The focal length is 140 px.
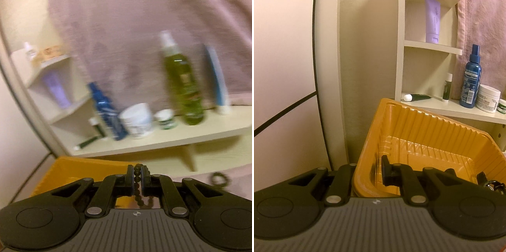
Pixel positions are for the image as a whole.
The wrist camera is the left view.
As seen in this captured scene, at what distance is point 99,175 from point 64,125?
0.619 ft

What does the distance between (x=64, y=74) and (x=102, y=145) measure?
0.747 feet

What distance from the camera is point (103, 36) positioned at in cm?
26.7

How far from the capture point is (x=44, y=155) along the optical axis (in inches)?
21.25

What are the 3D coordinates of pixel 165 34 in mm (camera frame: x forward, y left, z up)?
(203, -63, 156)

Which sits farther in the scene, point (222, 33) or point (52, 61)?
point (52, 61)

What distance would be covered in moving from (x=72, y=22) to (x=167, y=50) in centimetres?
23.5

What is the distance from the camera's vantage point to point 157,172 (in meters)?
0.339

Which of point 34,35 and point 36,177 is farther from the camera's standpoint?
point 36,177

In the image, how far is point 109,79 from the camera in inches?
12.73

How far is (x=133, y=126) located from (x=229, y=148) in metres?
0.234

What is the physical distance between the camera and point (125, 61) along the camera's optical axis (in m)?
0.285

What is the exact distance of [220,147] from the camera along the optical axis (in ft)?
0.966

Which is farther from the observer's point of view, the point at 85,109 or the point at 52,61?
the point at 85,109

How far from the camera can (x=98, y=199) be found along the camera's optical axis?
6.3 cm

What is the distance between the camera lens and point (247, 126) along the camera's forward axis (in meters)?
0.179

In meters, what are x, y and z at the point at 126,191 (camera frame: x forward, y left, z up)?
(0.085, 0.000, -0.041)
